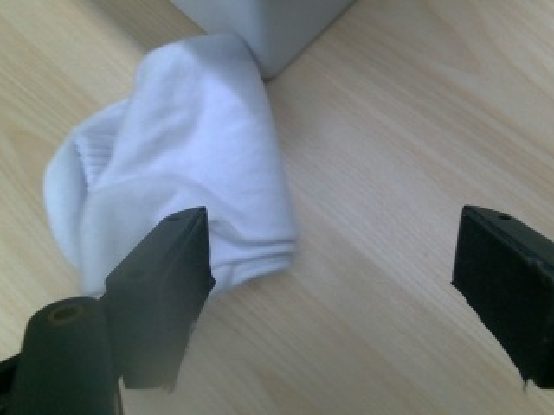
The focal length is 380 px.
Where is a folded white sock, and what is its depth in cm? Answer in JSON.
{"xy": [179, 177], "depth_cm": 13.7}
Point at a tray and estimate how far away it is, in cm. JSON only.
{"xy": [267, 26], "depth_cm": 13.8}
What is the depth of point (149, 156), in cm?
13.8
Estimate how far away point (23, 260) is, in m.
0.164
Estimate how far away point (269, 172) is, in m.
0.142
